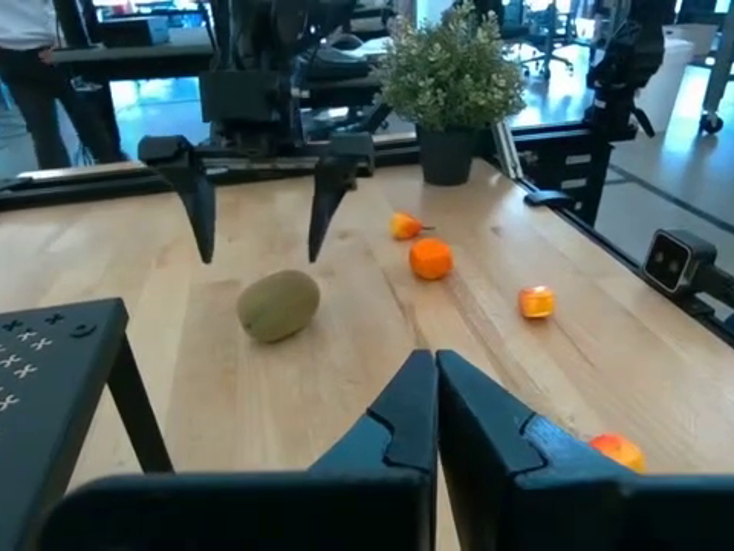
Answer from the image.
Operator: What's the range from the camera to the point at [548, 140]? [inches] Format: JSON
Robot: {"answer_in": 31.3}
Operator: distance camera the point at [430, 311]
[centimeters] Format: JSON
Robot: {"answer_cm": 42.9}
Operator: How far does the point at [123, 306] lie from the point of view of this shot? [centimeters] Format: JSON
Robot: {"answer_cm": 22.0}
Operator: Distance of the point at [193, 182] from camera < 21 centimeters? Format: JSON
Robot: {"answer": false}
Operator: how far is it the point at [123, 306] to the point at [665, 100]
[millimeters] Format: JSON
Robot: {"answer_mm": 4012}
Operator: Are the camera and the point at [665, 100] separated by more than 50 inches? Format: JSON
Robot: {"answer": true}
